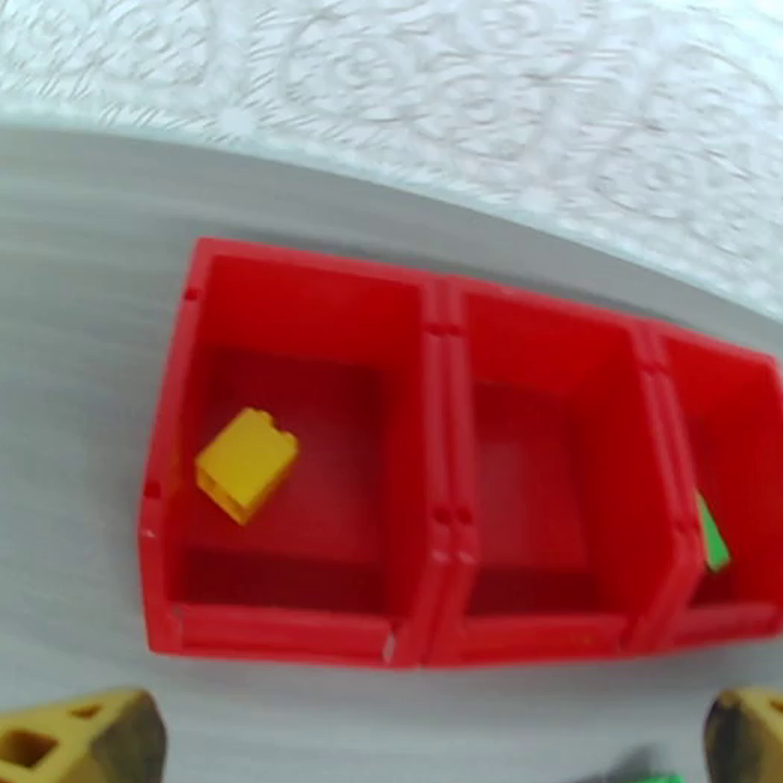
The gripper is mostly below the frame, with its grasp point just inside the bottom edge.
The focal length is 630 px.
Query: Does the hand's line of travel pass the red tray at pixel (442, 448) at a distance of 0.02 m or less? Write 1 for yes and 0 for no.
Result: 0
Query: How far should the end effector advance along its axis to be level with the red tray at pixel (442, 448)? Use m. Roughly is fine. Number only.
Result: 0.17
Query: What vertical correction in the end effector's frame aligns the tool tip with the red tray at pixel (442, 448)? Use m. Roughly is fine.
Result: down: 0.04
